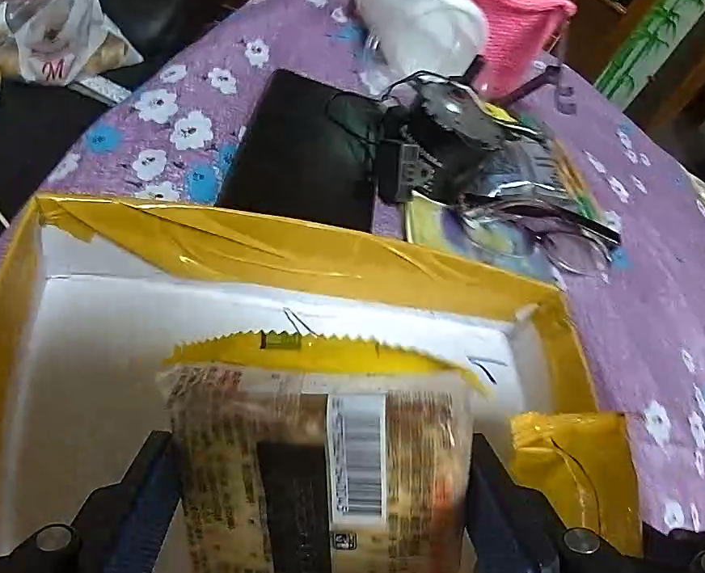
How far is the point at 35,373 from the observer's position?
145 mm

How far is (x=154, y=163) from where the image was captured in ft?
0.725

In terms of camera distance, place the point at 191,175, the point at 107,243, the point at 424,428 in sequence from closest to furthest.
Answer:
the point at 424,428
the point at 107,243
the point at 191,175

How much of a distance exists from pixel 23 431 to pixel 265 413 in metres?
0.100

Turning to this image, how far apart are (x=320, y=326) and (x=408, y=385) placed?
0.353ft

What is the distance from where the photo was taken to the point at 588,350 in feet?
0.909

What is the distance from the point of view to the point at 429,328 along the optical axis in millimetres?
228

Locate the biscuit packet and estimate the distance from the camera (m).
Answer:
(324,503), 0.098 m

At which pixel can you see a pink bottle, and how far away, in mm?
(522, 18), 348 mm

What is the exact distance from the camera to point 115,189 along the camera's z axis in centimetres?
20.6

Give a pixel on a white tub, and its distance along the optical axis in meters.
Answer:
(421, 10), 0.314 meters

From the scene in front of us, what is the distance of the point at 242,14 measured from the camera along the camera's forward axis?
311 millimetres

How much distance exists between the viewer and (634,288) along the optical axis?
1.125 feet

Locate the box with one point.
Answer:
(243,241)

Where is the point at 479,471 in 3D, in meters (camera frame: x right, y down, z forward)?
(0.028, 0.039, 0.099)

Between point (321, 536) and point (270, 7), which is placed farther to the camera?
point (270, 7)

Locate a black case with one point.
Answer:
[308,148]

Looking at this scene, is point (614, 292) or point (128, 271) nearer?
point (128, 271)

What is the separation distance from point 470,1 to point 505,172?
15.2 cm

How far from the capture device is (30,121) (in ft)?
2.036

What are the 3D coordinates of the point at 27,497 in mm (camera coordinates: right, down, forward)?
(-103, 67, 123)

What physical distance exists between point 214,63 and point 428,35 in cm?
15.1
